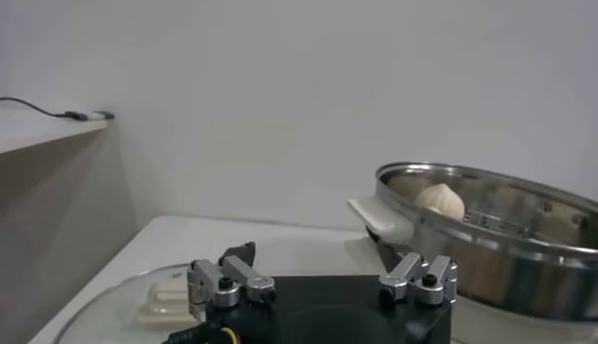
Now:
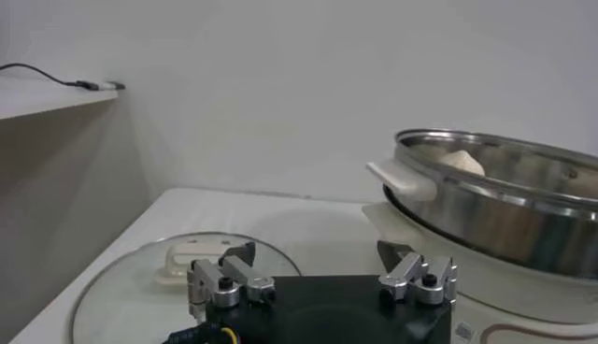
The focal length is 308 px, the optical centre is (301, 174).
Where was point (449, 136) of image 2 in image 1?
[430, 168]
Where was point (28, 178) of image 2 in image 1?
[11, 205]
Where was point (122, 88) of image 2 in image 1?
[112, 117]
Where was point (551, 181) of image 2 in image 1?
[528, 213]
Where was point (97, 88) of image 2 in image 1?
[86, 118]
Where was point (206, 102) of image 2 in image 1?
[195, 131]
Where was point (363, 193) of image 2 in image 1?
[347, 222]
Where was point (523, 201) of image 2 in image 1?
[496, 245]
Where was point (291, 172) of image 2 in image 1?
[278, 200]
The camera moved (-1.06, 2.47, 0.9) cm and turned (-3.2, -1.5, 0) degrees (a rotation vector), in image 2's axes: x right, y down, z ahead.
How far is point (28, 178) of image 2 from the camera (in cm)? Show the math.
Same point in image 1: (11, 205)
Lens distortion: small
Corrected for the turn = (11, 205) rotated by (3.2, 1.5, 0) degrees = (27, 187)
Shift in y = 187 - 178 = 9 px, too small to triangulate
Estimated depth: about 70.3 cm
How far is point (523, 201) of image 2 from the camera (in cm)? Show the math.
Same point in image 1: (496, 245)
Lens distortion: small
Corrected for the turn = (496, 245) rotated by (3.2, 1.5, 0) degrees = (505, 228)
Shift in y = 228 - 201 = 27 px
Pixels from centre = 228 - 174 = 54 px
Depth = (focal length * move down - pixels from centre * move ahead) / shift = (308 * 2.47 - 54 * 0.9) / 27 = (760.76 - 48.6) / 27 = 712.16 / 27 = 26.4 cm
